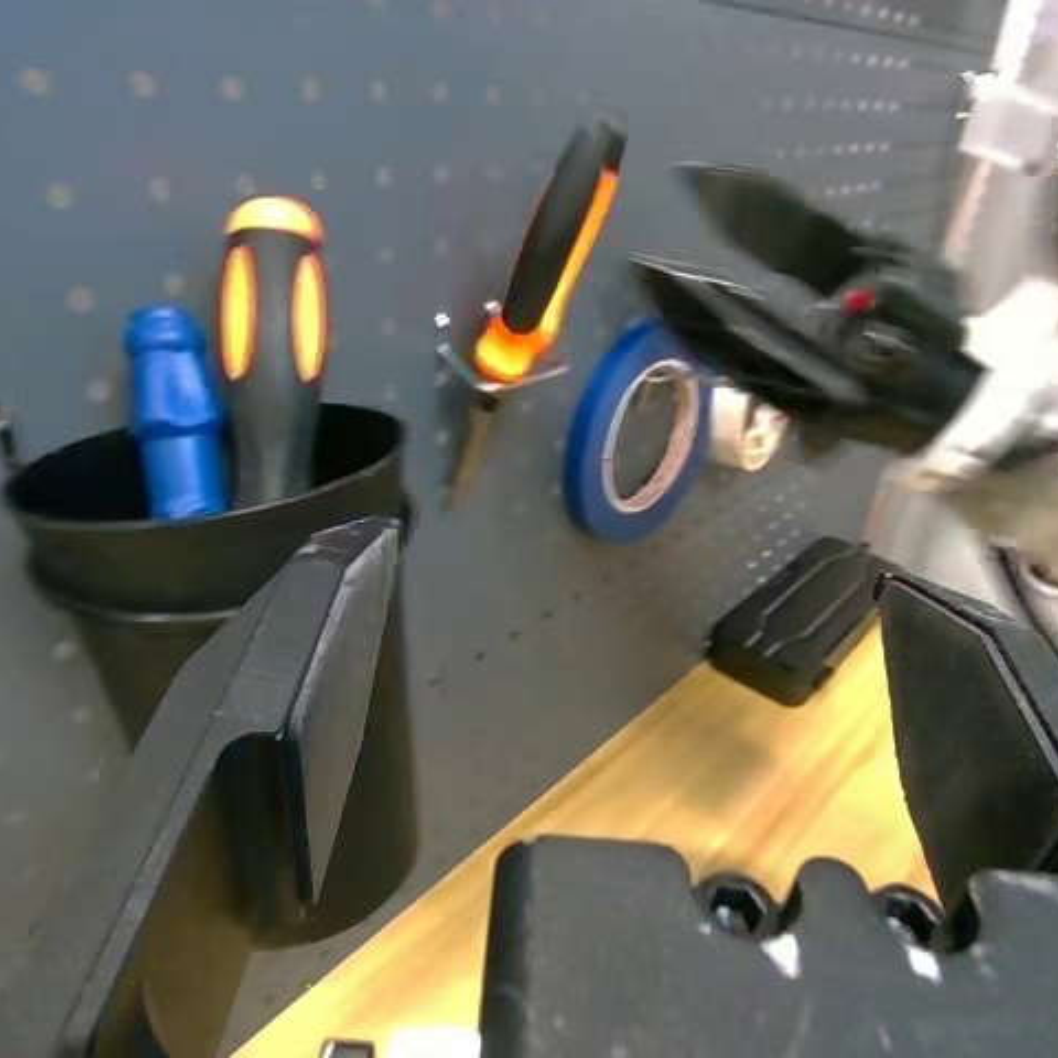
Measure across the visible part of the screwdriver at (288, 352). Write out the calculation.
True size ≈ 2.7 cm
Edges: (221, 352), (325, 352)
Apparent size = 325 − 221 = 104 px
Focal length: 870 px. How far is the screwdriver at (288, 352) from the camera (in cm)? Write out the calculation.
Depth = focal length × true size / apparent size = 870 × 2.7 / 104 = 22.6 cm
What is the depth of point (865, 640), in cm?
66.0
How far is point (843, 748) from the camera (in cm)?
56.9
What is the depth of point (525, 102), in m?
0.31
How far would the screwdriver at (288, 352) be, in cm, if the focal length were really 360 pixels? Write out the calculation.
Depth = focal length × true size / apparent size = 360 × 2.7 / 104 = 9.3 cm
